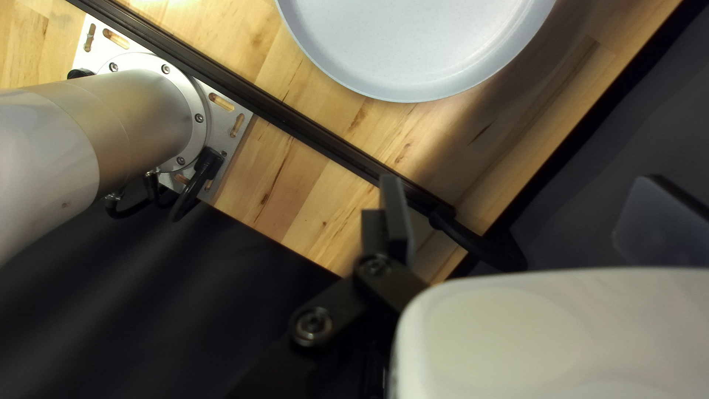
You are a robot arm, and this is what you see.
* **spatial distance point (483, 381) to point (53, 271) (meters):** 0.486
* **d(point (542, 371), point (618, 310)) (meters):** 0.021
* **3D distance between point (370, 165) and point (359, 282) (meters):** 0.314
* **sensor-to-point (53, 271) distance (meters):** 0.411
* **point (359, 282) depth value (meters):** 0.099
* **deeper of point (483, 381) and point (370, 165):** point (370, 165)
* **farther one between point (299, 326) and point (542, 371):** point (299, 326)
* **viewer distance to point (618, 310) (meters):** 0.070
